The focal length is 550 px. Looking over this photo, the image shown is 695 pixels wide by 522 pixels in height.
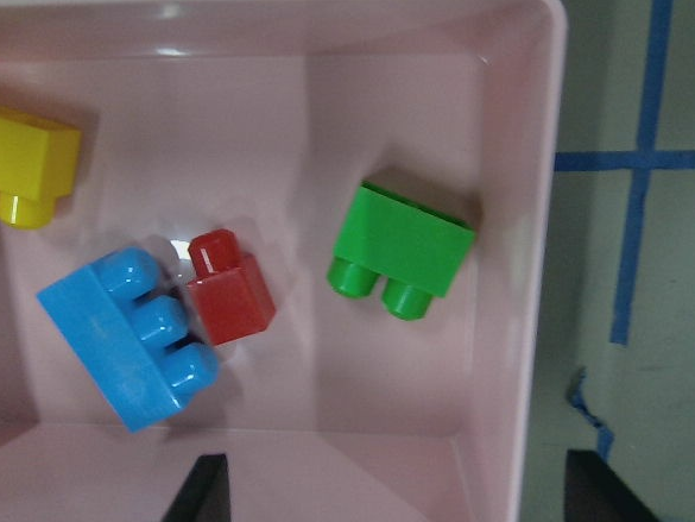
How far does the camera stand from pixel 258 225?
31.1 centimetres

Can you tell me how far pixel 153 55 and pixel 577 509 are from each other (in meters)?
0.277

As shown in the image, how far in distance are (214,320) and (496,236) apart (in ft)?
0.501

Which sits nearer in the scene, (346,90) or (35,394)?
(346,90)

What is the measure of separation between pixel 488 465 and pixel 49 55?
0.990 ft

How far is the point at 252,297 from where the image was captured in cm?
29.3

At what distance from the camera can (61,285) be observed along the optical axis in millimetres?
293

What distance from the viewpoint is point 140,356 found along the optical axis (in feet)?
0.988

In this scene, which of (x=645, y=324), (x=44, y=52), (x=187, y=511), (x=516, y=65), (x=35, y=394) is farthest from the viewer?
(x=35, y=394)

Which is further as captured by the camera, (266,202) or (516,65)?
(266,202)

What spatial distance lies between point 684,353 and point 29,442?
39.6 cm

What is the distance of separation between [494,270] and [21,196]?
24.4cm

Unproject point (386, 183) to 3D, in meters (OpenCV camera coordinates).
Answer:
(0.021, -0.042, 0.299)

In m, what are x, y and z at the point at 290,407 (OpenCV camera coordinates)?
(-0.035, 0.090, 0.340)

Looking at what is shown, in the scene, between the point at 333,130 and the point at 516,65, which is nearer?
the point at 516,65

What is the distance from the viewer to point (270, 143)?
0.978ft

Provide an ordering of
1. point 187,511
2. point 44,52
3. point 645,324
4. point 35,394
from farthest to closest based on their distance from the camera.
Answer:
point 35,394 > point 645,324 > point 44,52 > point 187,511

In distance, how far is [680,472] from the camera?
12.97 inches

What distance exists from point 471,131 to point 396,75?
0.048 metres

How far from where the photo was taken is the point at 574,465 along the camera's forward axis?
0.138 meters

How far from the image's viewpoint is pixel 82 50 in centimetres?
27.7

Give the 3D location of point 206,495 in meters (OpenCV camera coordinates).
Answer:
(-0.032, 0.053, 0.124)

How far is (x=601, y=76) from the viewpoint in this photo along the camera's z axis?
27.8cm
